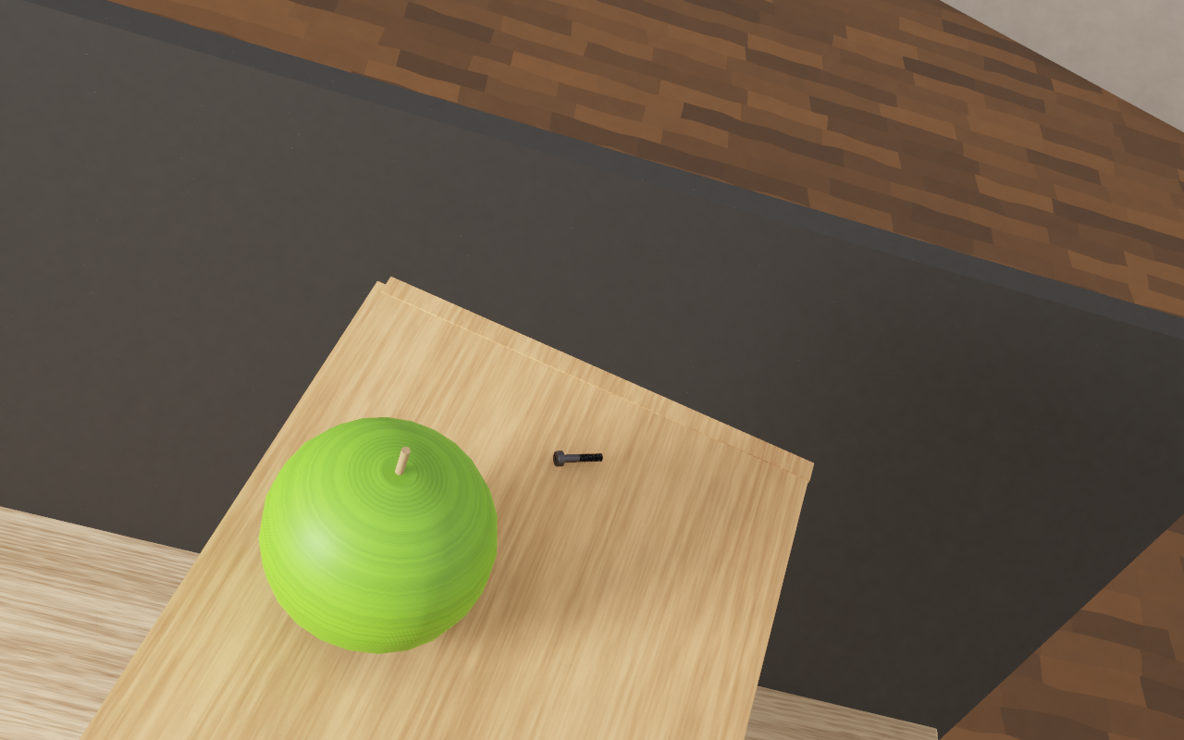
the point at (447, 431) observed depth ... 47.1cm.
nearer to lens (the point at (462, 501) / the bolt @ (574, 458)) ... The point at (462, 501).
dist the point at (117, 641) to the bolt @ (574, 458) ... 66.1cm.
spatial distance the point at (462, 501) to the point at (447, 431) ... 9.4cm.
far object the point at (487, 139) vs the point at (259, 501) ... The point at (487, 139).
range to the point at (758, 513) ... 48.8cm.
